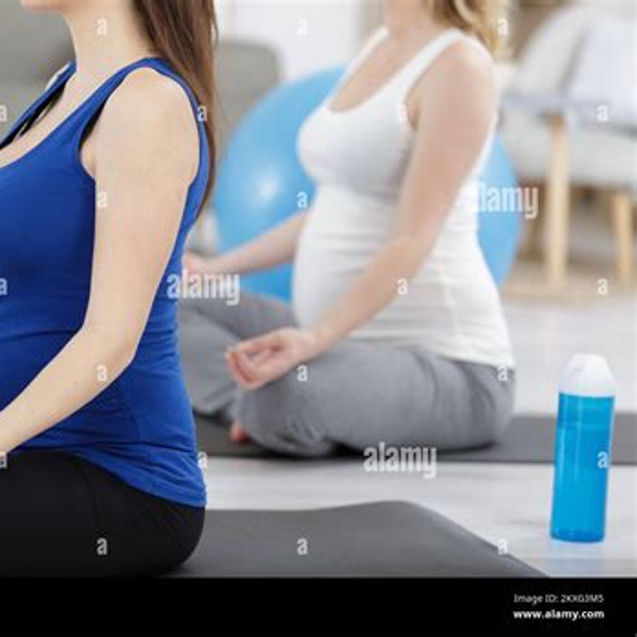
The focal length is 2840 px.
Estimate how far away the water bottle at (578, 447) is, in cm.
350.9
